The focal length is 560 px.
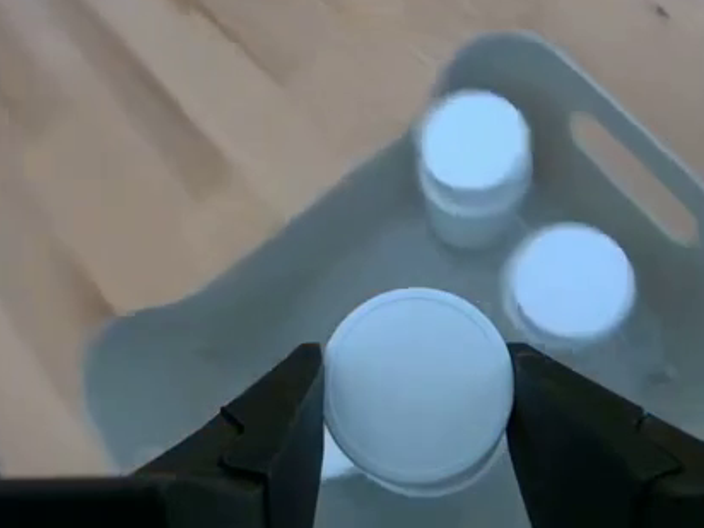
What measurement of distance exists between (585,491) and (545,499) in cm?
1.3

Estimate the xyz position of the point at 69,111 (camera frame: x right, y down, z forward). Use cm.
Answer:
(-15.7, -8.5, 30.8)

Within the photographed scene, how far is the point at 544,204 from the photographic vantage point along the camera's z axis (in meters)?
0.24

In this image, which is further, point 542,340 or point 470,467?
point 542,340

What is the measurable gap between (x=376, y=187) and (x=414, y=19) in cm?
9.3

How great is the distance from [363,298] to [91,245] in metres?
0.14

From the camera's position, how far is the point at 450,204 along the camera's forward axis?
19.6 cm

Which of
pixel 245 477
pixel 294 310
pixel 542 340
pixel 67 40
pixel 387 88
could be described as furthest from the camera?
pixel 67 40

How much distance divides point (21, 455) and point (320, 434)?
0.786 feet

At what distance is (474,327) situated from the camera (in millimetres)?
100

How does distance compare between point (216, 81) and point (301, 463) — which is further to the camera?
point (216, 81)

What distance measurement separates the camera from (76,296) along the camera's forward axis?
27.8 cm

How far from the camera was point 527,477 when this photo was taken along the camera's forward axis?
89 mm

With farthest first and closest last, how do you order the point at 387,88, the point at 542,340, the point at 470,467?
the point at 387,88, the point at 542,340, the point at 470,467

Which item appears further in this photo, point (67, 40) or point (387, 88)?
point (67, 40)

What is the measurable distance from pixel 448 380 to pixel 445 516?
14.7cm

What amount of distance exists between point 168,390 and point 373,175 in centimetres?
13.3

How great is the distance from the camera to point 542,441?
8.2 centimetres

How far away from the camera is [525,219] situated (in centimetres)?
24.4

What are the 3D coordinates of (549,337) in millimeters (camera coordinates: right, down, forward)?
(59, 22, 164)

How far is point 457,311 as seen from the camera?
101 millimetres

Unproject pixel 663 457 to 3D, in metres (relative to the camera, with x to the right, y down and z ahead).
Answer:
(0.035, 0.022, 0.061)

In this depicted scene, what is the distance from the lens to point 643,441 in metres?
0.07
